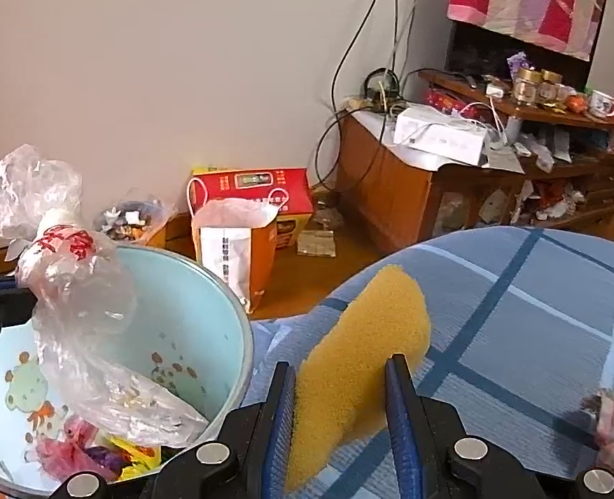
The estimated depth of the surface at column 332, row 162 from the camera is 1.542 m.
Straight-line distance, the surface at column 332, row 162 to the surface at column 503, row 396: 1.377 m.
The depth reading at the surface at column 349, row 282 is 0.305 m.
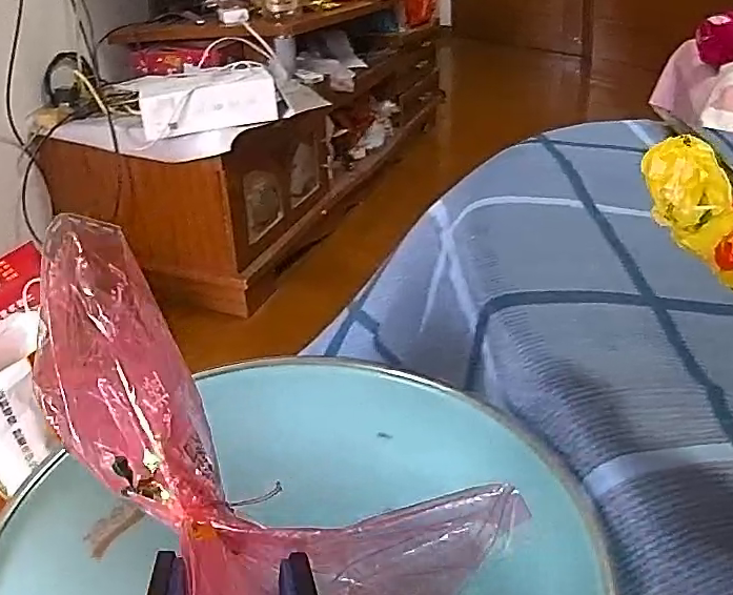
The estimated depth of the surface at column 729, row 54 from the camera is 1.523 m.
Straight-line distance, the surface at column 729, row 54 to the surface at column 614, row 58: 1.929 m.
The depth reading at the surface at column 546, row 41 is 3.753 m.
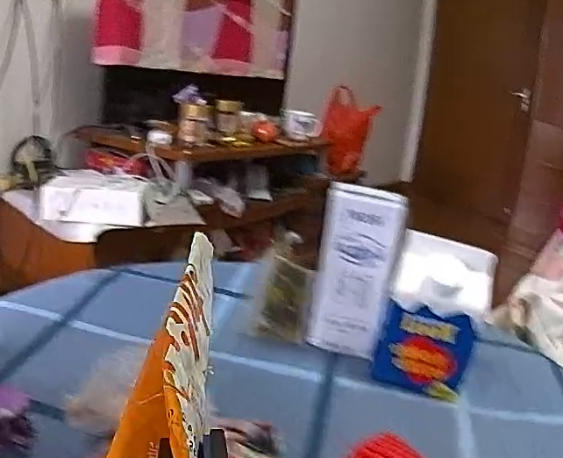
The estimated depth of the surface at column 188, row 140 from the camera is 1.513 m.
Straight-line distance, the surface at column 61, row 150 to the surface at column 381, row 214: 1.455 m.
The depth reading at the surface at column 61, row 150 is 1.616 m.
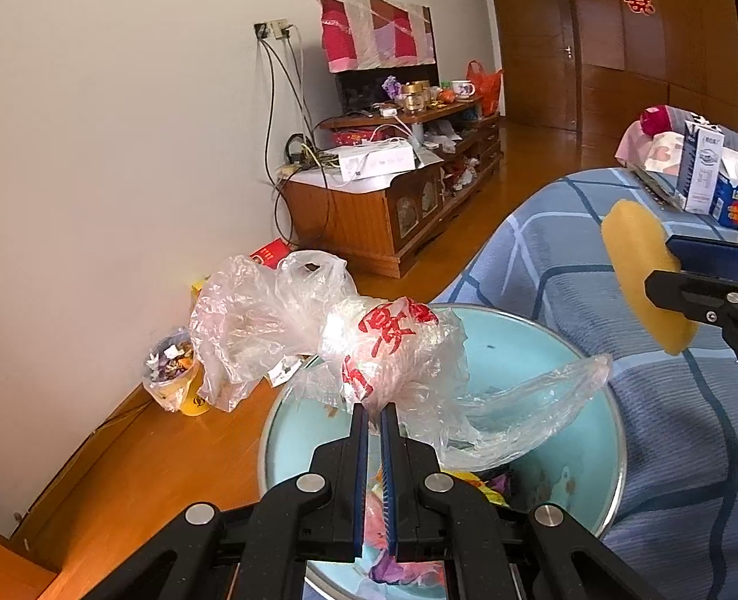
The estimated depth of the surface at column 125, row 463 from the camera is 0.842 m.
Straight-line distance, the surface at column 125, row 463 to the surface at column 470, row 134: 2.055 m.
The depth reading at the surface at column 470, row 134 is 1.660 m.
